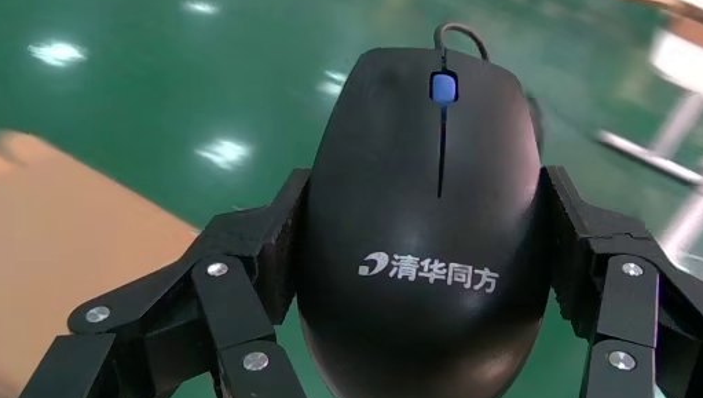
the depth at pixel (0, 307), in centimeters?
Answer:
40.6 cm.
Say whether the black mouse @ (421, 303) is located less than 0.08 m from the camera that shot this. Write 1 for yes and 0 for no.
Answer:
0
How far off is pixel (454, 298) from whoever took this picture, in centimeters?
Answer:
12.0 cm.
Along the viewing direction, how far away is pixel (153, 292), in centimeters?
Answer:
11.0 cm.
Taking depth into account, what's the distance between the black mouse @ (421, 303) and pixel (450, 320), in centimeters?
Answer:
0.7 cm.
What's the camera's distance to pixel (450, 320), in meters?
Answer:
0.119 m.
